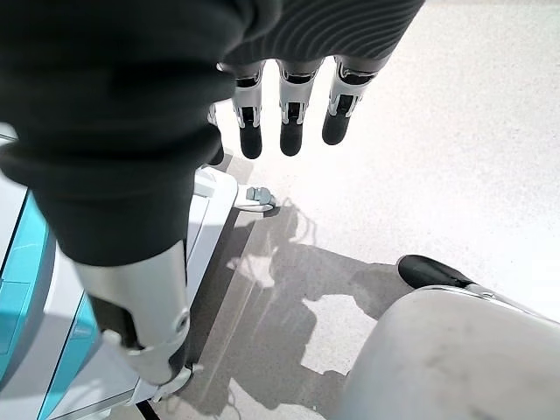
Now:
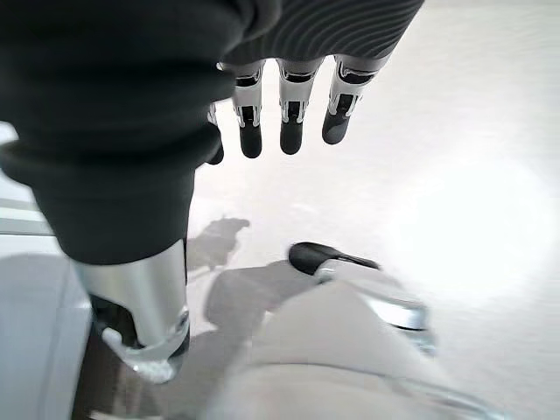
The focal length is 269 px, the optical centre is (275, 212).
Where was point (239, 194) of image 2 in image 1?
[354, 190]
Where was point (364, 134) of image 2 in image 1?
[531, 153]
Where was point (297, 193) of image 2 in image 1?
[421, 203]
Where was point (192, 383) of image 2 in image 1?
[268, 353]
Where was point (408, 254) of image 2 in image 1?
[553, 309]
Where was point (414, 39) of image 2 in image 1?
out of view
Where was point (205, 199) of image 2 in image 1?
[317, 186]
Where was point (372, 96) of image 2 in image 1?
[554, 109]
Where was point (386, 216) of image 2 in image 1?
[535, 257]
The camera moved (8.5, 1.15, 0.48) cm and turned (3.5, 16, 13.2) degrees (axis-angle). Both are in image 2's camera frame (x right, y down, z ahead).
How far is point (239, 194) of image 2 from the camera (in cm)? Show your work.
In image 1: (354, 190)
Lens distortion: small
Corrected for the turn = (354, 190) rotated by (-3.5, -16, -13.2) degrees = (272, 199)
Parallax in x = 272 - 239 = 33 px
Pixels from centre = 272 - 275 = -3 px
Depth = (focal length × move right - pixels from centre × move ahead) / parallax = (269 × 8.5 - (-3) × 0.48) / 33 = (2286.5 - (-1.44)) / 33 = 2287.94 / 33 = 69.3 cm
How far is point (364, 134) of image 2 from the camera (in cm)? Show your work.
In image 1: (531, 153)
Lens distortion: small
Corrected for the turn = (531, 153) rotated by (-3.5, -16, -13.2) degrees = (400, 140)
Parallax in x = 400 - 364 = 36 px
Pixels from centre = 400 - 275 = 125 px
Depth = (focal length × move right - pixels from centre × move ahead) / parallax = (269 × 8.5 - 125 × 0.48) / 36 = (2286.5 - 60) / 36 = 2226.5 / 36 = 61.8 cm
